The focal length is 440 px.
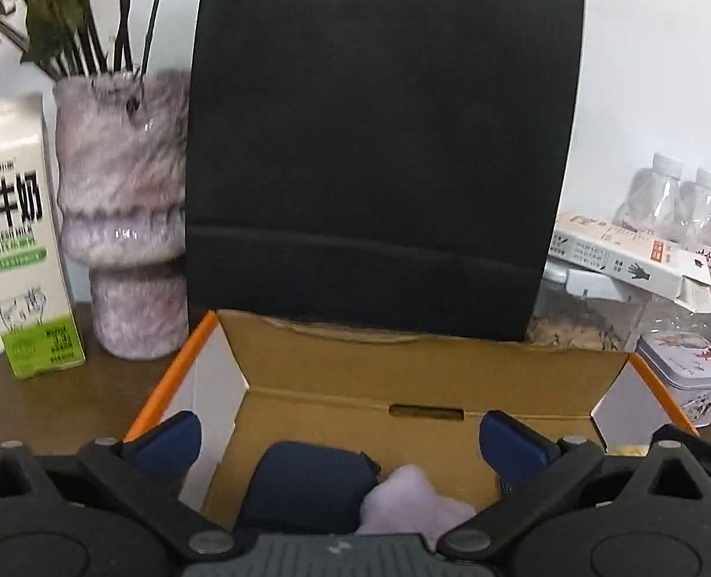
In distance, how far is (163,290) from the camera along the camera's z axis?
335 millimetres

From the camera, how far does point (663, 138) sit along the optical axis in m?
0.34

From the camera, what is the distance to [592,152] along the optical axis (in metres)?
0.36

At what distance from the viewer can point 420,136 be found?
0.26 metres

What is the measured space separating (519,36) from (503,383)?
0.24m

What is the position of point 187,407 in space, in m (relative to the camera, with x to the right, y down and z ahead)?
(-0.097, 0.068, 0.232)

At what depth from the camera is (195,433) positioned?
0.12m

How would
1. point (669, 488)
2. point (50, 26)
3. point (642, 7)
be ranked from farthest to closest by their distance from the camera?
point (642, 7) → point (50, 26) → point (669, 488)

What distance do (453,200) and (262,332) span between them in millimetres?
159

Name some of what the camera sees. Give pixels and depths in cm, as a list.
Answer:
- open cardboard box (401, 378): 31.5 cm
- milk carton (21, 244): 26.5 cm
- dark blue pouch (307, 478): 22.3 cm
- black paper bag (378, 151): 26.7 cm

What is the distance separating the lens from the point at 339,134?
0.870 ft

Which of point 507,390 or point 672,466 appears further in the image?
point 507,390

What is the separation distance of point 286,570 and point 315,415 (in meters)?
0.27

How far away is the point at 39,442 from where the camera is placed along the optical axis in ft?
0.80

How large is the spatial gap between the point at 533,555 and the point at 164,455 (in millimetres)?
95

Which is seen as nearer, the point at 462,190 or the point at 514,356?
the point at 462,190

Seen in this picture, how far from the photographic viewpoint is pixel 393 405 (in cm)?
32.9

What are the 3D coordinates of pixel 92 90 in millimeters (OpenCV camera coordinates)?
(-178, -138, 238)
